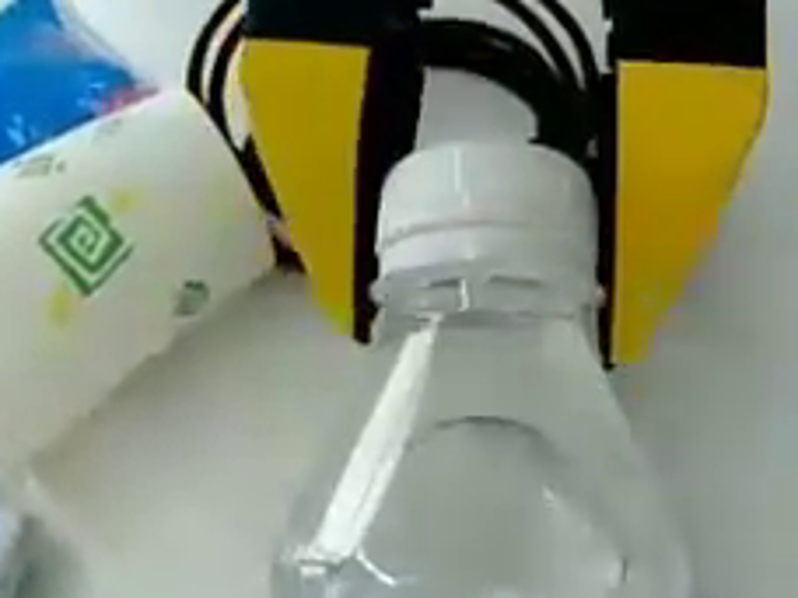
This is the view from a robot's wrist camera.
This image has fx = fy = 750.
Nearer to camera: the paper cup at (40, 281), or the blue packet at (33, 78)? the paper cup
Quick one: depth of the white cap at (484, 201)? That's 9.0 cm.
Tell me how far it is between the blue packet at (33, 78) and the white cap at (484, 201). 18.0 cm
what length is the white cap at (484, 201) Approximately 2.8 cm.
